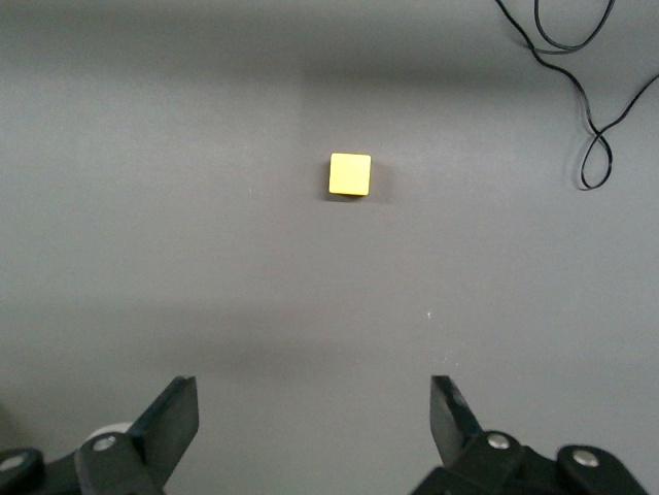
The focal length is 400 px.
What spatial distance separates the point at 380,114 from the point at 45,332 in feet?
1.966

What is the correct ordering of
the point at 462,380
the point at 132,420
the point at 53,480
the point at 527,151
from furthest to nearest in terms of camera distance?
1. the point at 132,420
2. the point at 462,380
3. the point at 527,151
4. the point at 53,480

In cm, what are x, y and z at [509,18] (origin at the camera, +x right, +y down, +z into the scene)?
(23.2, -30.3, 51.7)

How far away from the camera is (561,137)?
0.533m

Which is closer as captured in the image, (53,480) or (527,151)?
(53,480)

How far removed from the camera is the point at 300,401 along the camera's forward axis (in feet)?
1.966

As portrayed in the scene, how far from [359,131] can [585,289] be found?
1.264 feet

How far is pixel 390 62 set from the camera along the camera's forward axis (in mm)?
534

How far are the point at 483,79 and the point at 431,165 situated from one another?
13.0 cm

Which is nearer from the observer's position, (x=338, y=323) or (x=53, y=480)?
(x=53, y=480)

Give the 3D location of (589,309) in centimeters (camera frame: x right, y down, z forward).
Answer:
(36.4, 8.6, 55.9)

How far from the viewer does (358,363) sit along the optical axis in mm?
587

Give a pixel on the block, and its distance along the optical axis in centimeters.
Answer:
(349, 174), 50.3 centimeters

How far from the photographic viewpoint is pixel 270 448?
61.2cm

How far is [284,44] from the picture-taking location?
53.9 centimetres

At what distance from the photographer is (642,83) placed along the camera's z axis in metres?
0.520

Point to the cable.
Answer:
(583, 91)

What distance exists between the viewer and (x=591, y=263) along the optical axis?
21.68 inches

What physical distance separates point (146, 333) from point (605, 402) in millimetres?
685
